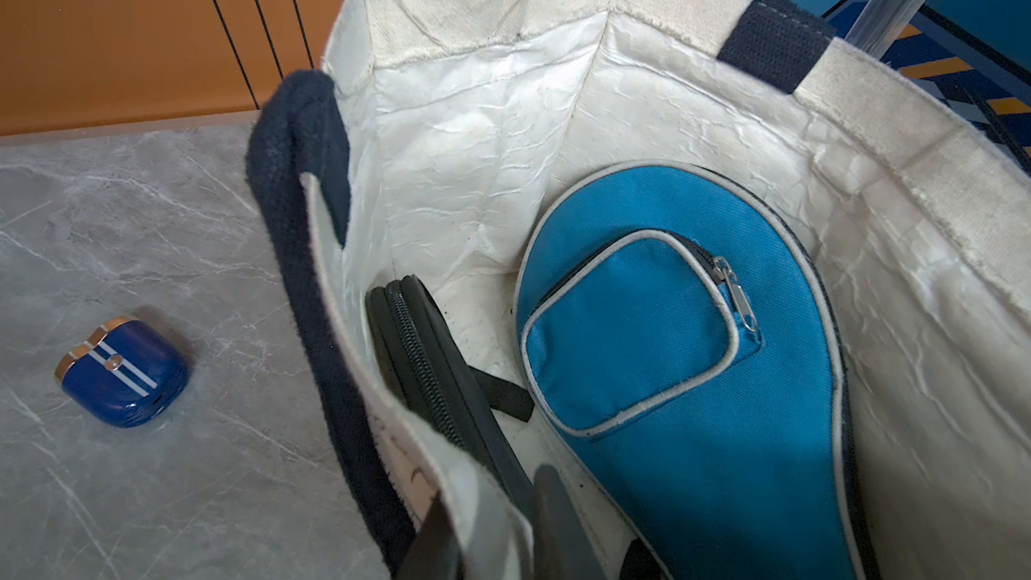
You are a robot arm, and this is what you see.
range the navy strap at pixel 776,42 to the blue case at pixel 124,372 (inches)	16.5
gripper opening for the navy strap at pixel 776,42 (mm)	37
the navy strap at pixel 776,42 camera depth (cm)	20.2
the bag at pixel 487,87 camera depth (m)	0.215
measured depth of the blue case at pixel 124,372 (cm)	29.4
